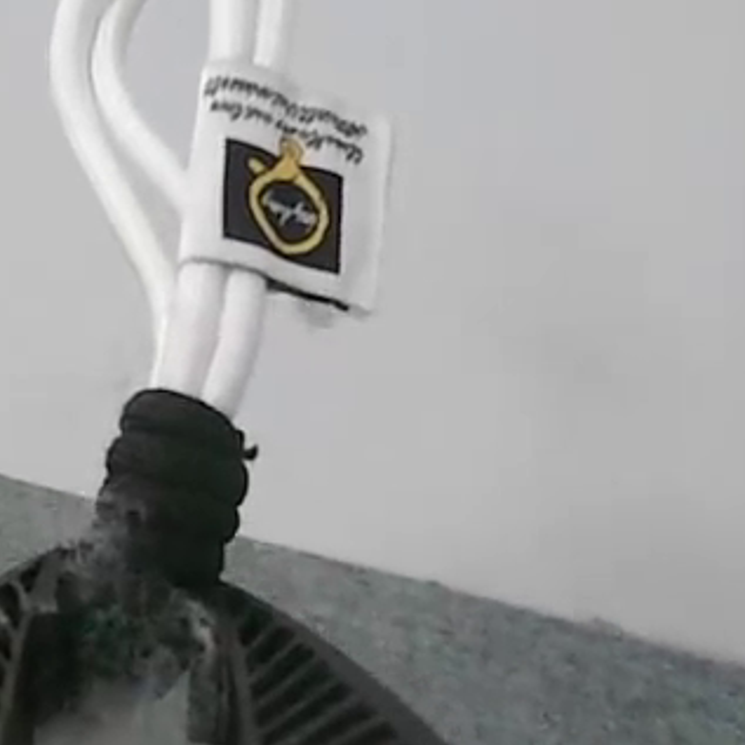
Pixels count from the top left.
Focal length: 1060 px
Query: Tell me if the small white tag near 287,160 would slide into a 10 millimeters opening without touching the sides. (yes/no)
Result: no
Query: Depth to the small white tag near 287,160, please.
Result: 131 millimeters or so.
